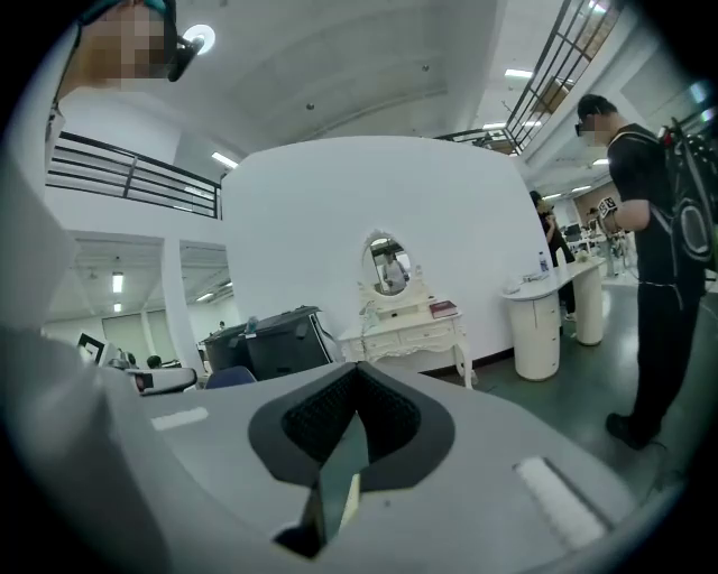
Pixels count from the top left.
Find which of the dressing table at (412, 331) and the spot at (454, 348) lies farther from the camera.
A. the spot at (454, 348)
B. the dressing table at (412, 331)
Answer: A
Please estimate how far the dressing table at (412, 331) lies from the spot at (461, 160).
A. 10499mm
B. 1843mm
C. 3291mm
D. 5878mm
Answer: B
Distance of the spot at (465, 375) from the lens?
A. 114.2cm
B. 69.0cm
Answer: A
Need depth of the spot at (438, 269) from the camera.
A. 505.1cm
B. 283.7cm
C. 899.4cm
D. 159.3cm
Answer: D
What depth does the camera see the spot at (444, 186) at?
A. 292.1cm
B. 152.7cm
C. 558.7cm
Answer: B
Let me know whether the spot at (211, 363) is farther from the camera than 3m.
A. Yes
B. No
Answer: B
